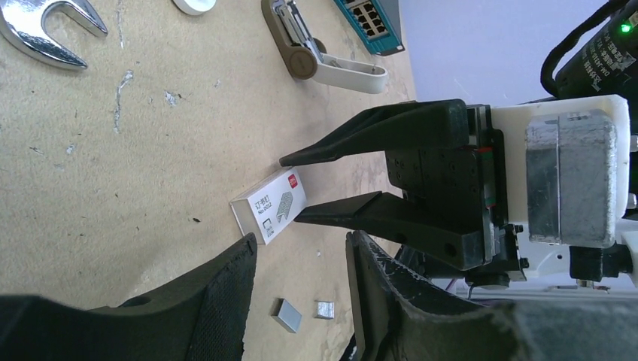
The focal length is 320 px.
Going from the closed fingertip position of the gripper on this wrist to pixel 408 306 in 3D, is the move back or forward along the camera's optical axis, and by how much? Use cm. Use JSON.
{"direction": "back", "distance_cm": 7.9}

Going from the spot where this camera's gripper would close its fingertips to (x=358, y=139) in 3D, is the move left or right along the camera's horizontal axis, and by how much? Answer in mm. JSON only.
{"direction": "right", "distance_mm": 28}

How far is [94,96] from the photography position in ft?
0.425

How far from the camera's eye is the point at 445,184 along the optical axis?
0.181 meters

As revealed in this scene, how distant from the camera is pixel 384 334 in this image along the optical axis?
0.273ft

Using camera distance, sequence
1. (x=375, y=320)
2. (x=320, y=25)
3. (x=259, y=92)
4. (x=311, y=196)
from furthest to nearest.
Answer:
(x=320, y=25) > (x=311, y=196) > (x=259, y=92) > (x=375, y=320)

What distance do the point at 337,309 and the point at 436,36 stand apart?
0.610 metres

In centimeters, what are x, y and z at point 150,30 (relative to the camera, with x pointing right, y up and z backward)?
(-8.4, 7.4, -15.5)

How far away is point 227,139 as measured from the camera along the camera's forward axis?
0.193m

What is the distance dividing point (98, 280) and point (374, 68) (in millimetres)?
219

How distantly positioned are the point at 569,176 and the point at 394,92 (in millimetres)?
466

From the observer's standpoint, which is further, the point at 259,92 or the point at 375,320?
the point at 259,92

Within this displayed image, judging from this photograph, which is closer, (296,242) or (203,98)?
(203,98)

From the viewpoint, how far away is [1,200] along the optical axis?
0.102 metres

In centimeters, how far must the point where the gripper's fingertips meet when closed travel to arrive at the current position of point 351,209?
6.9

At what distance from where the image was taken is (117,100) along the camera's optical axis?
0.453ft

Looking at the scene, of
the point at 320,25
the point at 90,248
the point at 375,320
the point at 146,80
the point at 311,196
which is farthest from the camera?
the point at 320,25

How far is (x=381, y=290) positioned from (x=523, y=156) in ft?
0.345

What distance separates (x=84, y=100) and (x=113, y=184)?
0.114 feet

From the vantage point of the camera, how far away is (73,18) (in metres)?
0.125

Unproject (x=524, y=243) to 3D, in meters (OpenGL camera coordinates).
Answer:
(0.263, -0.078, -0.420)

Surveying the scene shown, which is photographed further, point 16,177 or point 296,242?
point 296,242

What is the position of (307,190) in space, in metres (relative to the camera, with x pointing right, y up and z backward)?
(-0.014, -0.006, -0.265)

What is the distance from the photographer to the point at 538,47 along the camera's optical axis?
59.9 cm

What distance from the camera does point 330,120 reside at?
0.317 metres

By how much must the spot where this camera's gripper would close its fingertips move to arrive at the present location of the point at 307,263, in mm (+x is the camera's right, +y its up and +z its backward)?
(-5, -37, -104)

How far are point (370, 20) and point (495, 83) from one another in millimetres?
386
